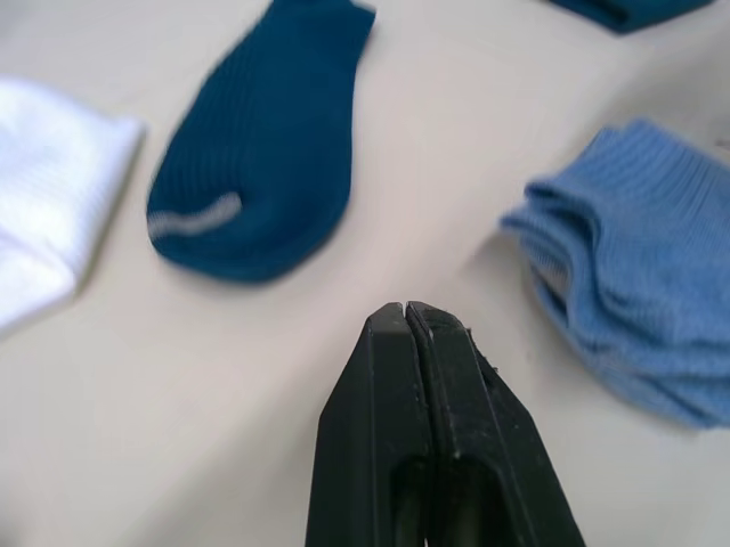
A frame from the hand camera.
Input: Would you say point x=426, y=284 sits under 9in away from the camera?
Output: Yes.
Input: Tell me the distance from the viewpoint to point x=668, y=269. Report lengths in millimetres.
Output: Approximately 132mm.
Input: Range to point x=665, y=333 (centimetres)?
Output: Approximately 12.3cm.
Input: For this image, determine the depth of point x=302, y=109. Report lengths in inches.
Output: Approximately 8.5in.
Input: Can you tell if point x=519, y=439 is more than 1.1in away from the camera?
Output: Yes.
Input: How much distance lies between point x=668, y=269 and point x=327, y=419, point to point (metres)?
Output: Approximately 0.119m.
